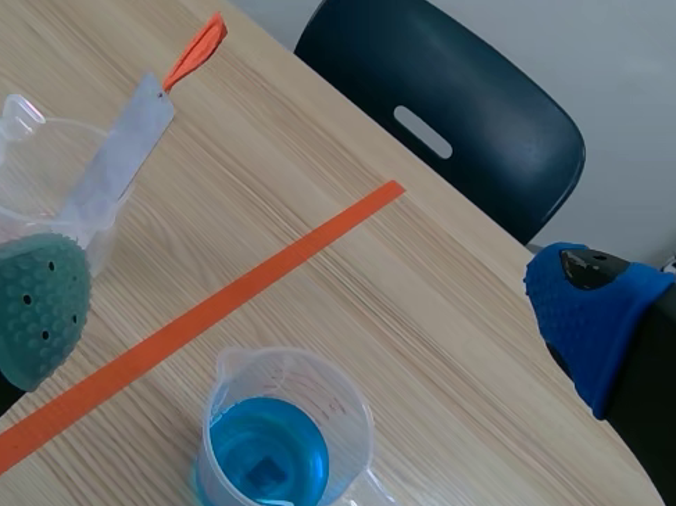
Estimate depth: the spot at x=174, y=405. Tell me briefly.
The spot at x=174, y=405 appears at a camera distance of 14.3 inches.

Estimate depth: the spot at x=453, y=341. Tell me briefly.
The spot at x=453, y=341 appears at a camera distance of 19.1 inches.

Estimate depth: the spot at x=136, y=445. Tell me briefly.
The spot at x=136, y=445 appears at a camera distance of 13.4 inches.

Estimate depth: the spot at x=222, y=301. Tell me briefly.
The spot at x=222, y=301 appears at a camera distance of 16.8 inches.

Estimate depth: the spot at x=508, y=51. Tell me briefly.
The spot at x=508, y=51 appears at a camera distance of 48.1 inches.

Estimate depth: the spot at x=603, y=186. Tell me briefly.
The spot at x=603, y=186 appears at a camera distance of 60.6 inches.

